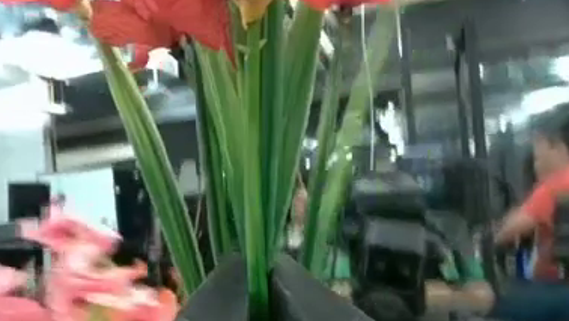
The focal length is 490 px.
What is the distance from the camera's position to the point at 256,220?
0.342 feet

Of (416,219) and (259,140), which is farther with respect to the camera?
(416,219)

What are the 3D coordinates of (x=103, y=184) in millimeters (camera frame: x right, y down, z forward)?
(-1753, 229, 4507)

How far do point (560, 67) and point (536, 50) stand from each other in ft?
0.654

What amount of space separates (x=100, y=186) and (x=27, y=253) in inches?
36.69

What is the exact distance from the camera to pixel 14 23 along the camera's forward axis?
3.713 meters

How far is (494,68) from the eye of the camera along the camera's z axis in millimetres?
3888

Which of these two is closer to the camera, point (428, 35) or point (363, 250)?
point (363, 250)

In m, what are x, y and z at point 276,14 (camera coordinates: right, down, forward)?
(-0.002, -0.029, 0.101)

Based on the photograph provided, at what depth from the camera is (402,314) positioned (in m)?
0.393

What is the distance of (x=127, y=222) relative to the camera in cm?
453.1

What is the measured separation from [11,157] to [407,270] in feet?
15.401

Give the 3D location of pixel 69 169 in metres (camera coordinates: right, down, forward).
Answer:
(-2.118, 0.084, 4.569)

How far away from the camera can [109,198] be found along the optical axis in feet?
14.706

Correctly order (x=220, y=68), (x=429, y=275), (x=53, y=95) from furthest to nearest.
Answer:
(x=53, y=95) > (x=429, y=275) > (x=220, y=68)

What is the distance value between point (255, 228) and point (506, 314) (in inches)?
81.68

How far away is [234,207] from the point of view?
105mm

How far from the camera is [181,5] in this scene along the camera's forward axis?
9.7 cm

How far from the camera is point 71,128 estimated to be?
462.5cm

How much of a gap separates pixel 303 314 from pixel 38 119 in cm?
513.4

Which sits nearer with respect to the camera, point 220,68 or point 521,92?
point 220,68

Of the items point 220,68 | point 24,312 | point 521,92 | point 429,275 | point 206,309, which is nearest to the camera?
point 206,309

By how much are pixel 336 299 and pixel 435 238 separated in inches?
14.09
